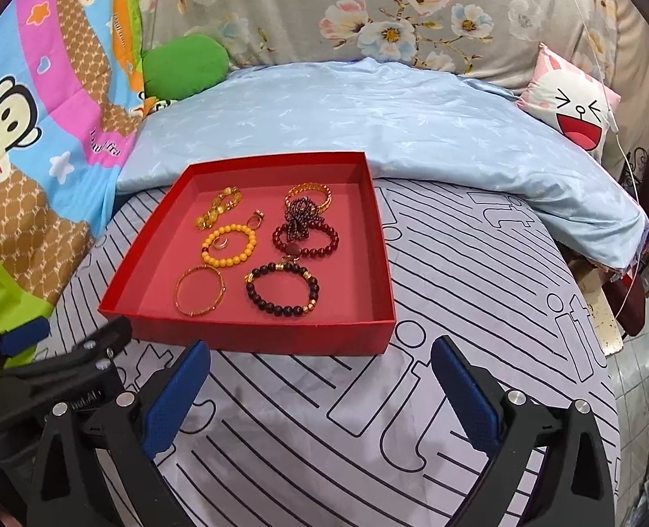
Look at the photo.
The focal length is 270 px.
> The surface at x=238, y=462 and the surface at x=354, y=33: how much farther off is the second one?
About 59.8 cm.
